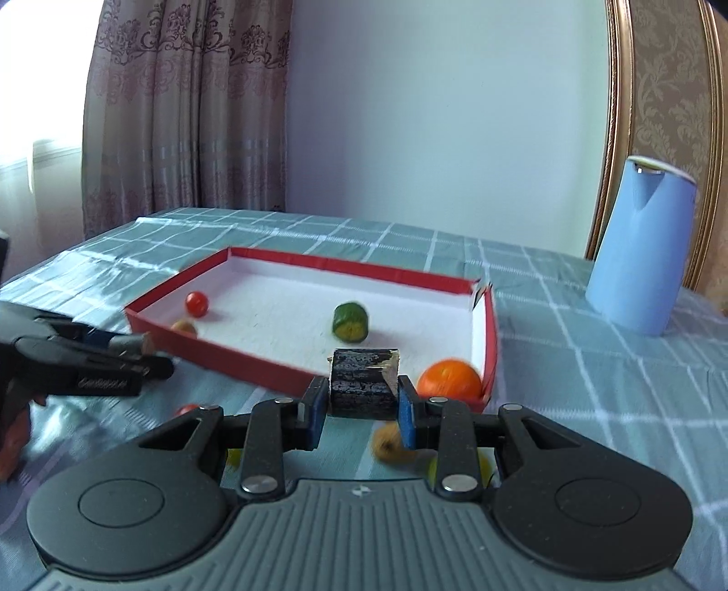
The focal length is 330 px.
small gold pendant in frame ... no
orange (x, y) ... (449, 380)
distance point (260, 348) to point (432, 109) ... 106 cm
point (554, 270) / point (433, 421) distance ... 55 cm
